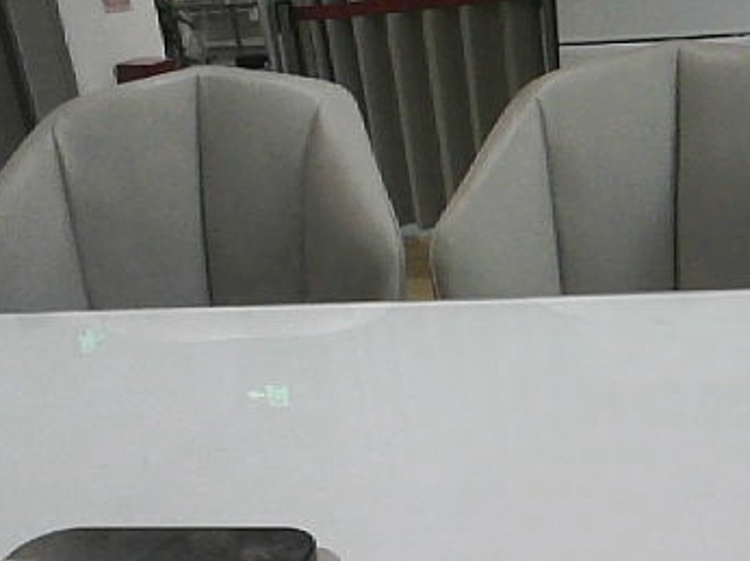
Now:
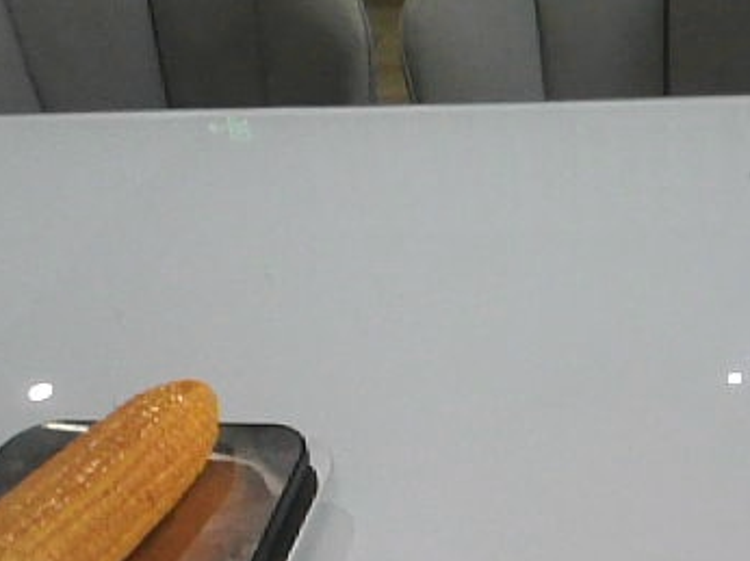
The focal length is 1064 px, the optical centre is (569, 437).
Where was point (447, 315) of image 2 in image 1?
[461, 458]
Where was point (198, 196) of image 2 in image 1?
[231, 369]
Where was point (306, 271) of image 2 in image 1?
[328, 425]
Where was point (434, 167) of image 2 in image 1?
[455, 345]
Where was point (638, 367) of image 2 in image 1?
[646, 498]
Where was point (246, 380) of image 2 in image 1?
[261, 511]
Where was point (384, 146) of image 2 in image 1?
[409, 330]
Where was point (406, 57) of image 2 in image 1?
[434, 272]
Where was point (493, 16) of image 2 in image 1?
[515, 238]
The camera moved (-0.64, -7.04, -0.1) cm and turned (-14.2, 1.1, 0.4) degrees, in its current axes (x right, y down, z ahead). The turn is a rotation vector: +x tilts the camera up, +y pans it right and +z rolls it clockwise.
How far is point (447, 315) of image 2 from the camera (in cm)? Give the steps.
In image 1: (461, 458)
Lens distortion: small
Corrected for the turn = (461, 458) rotated by (14.2, -1.1, -0.4) degrees = (436, 191)
Disparity in y = 191 - 315 = -124 px
Pixels from centre = 191 - 437 = -246 px
Depth = (focal length * move down - pixels from centre * move ahead) / disparity = (1064 * (-7.04) - (-246) * (-0.1)) / (-124) = (-7490.56 - 24.6) / (-124) = -7515.16 / (-124) = 60.6 cm
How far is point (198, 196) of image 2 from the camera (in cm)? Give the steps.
In image 1: (231, 369)
Lens distortion: small
Corrected for the turn = (231, 369) rotated by (14.2, -1.1, -0.4) degrees = (190, 95)
Disparity in y = 95 - 196 = -101 px
Pixels from centre = 95 - 437 = -342 px
Depth = (focal length * move down - pixels from centre * move ahead) / disparity = (1064 * (-7.04) - (-342) * (-0.1)) / (-101) = (-7490.56 - 34.2) / (-101) = -7524.76 / (-101) = 74.5 cm
